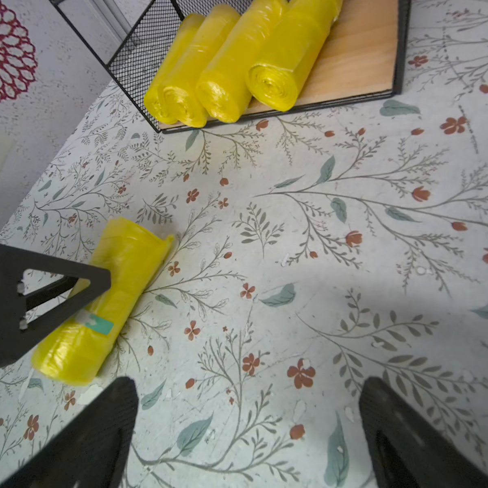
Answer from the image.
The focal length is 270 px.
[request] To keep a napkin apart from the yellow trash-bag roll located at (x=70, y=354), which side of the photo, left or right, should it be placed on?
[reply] right
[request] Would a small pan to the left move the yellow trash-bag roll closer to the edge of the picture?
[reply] no
